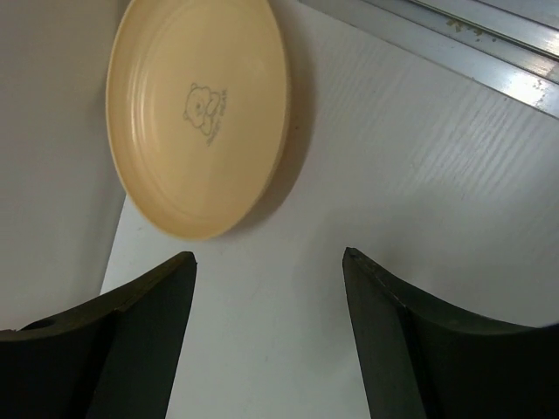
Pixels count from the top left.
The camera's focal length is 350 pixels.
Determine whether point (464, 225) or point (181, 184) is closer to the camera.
Point (464, 225), I think.

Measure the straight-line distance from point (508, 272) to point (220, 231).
It's about 16.9 cm.

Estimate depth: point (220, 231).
Depth: 24.0 cm.

